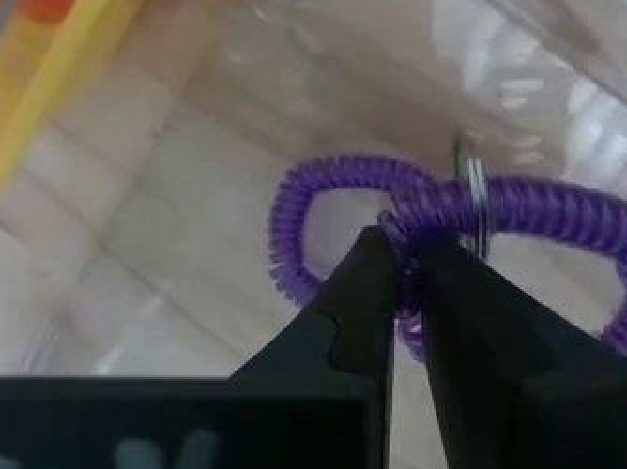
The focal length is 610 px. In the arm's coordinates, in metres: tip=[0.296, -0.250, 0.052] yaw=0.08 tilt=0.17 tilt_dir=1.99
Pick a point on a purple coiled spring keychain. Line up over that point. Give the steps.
Purple coiled spring keychain: pixel (543, 209)
Where the gripper would land: (403, 175)
Error right in the picture ≈ 0.024 m
Error up in the picture ≈ 0.007 m (as if seen from straight overhead; perspective puts the point's pixel below the landing spot)
Picture right, in the arm's axes = (cos(yaw), sin(yaw)) = (cos(0.08), sin(0.08)) = (0.997, 0.080)
Picture up, in the arm's axes = (-sin(yaw), cos(yaw)) = (-0.080, 0.997)
Move = error right × picture right + error up × picture up = 0.024 × (0.997, 0.080) + 0.007 × (-0.080, 0.997) = (0.023, 0.009) m
Target = tip + move = (0.296, -0.250) + (0.023, 0.009) = (0.319, -0.241) m
Length of the move = √(0.023² + 0.009²) = 0.025 m
Lined up before the move (within 0.02 m)? 0.025 ≥ 0.02, so no
